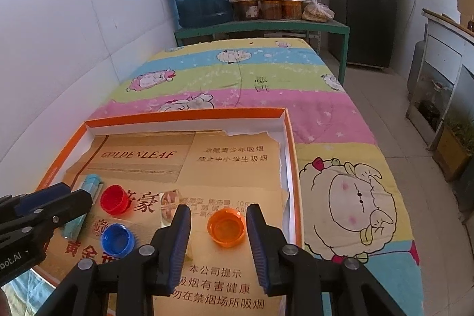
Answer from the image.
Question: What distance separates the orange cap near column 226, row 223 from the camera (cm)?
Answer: Roughly 16.4 centimetres.

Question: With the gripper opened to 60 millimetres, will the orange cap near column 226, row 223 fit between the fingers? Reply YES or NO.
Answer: YES.

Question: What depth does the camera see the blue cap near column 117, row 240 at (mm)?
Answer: Roughly 163 millimetres.

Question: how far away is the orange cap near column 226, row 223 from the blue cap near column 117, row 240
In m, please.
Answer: Roughly 0.101 metres.

